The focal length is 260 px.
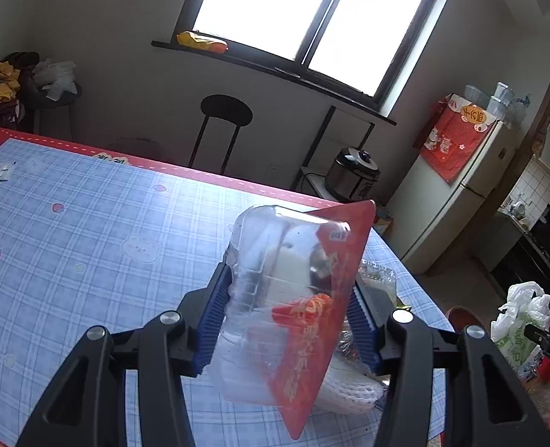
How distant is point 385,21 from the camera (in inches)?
46.50

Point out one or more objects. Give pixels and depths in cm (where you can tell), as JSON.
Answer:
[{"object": "blue checked table", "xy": [74, 250], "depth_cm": 31.5}, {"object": "clear plastic food tray", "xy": [258, 271]}, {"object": "stool", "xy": [225, 111], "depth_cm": 106.9}]

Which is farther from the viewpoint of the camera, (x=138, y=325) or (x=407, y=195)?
(x=407, y=195)

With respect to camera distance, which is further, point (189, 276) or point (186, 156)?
point (186, 156)

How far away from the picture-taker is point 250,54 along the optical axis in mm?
1148

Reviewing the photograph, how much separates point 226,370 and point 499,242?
3.63 m

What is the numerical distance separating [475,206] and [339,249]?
6.680 ft

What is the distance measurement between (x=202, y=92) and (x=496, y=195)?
2.19 metres

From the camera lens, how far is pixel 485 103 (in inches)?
45.15

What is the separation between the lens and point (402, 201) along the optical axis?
1.78 m

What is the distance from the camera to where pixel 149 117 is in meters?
1.13

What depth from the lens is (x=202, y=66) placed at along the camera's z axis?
1.03m

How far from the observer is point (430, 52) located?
1231 mm

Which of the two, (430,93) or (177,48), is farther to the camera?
(430,93)

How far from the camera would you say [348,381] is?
277 millimetres

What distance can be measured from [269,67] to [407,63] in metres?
0.97

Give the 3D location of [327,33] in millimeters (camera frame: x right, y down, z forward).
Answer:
(296, -1087, 1185)

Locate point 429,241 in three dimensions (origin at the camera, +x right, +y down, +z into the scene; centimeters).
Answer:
(108.5, 14.4, 160.5)
